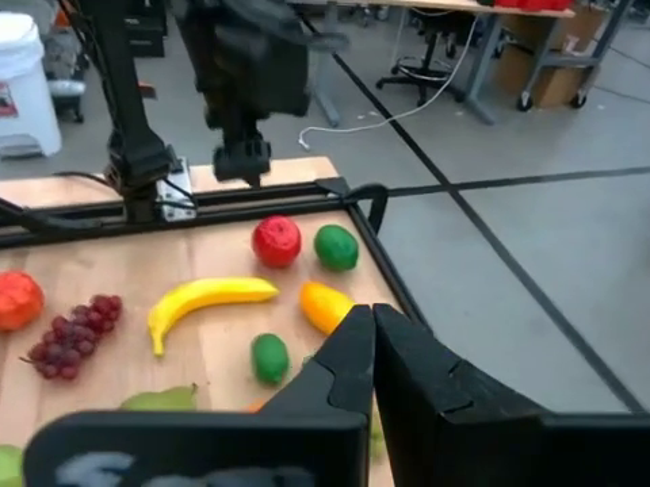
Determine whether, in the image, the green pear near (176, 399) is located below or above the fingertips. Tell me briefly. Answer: In the image, the green pear near (176, 399) is below the fingertips.
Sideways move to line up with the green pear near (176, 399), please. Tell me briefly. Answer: From here, 17.6 centimeters left.
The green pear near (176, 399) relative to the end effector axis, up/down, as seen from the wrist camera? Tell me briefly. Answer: A correction of 27.0 centimeters down.
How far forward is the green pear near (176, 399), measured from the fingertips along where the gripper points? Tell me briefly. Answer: Roughly 29.2 centimeters ahead of the tips.
